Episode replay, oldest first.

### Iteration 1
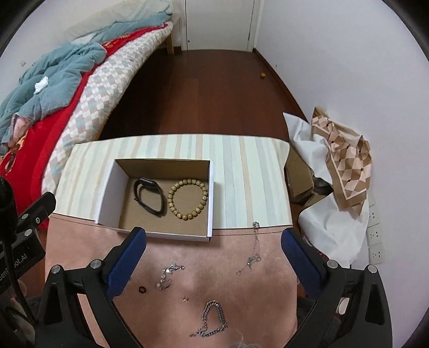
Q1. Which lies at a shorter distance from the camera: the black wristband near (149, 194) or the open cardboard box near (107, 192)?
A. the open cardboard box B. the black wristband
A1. A.

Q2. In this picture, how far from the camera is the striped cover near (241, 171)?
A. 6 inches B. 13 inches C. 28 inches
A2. B.

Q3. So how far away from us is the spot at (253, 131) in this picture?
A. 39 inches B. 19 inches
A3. A.

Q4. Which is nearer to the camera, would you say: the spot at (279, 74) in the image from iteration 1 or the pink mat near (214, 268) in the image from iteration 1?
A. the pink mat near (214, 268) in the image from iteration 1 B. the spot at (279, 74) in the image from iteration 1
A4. A.

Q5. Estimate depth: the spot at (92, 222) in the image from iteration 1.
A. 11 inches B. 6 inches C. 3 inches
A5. A.


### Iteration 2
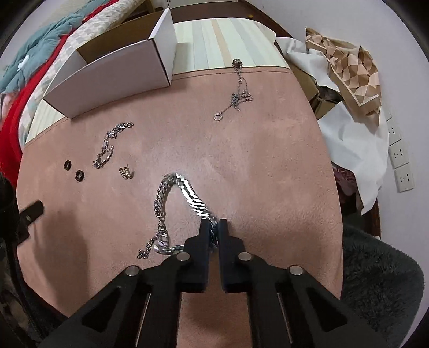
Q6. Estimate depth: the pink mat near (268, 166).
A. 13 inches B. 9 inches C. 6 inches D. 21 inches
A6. C.

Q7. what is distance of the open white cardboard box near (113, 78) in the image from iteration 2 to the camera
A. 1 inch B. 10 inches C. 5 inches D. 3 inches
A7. C.

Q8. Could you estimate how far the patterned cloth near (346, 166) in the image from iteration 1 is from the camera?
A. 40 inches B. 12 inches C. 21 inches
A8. C.


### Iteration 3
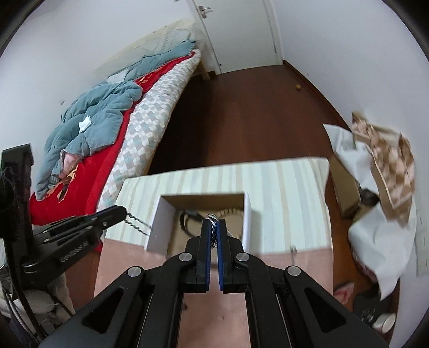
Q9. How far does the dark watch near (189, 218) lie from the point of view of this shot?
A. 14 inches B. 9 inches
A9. A.

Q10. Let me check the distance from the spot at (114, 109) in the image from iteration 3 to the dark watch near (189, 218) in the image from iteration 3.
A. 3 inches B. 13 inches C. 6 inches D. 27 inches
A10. D.

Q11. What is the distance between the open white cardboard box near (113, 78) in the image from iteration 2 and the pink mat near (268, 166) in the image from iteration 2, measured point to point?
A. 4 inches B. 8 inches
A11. B.

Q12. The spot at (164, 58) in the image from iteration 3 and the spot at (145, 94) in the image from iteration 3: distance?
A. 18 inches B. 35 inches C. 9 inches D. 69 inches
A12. B.

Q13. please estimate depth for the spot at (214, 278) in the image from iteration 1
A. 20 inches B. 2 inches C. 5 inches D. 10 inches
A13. D.

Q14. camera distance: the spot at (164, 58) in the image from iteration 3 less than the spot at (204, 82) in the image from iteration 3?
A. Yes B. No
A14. A.

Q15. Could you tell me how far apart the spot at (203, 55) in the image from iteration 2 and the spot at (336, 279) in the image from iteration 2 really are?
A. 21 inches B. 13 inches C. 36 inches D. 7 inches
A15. B.

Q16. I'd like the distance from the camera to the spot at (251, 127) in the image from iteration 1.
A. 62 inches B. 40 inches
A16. B.

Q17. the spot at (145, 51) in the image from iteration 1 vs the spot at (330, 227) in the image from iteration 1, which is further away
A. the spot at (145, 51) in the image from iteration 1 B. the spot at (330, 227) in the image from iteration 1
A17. A.

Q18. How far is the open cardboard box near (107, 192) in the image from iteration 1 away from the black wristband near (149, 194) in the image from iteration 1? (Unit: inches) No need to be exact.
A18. 3 inches

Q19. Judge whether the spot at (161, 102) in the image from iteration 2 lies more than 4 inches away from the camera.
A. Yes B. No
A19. A.

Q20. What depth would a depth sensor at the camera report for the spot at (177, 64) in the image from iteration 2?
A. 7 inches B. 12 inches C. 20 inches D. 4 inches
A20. A.

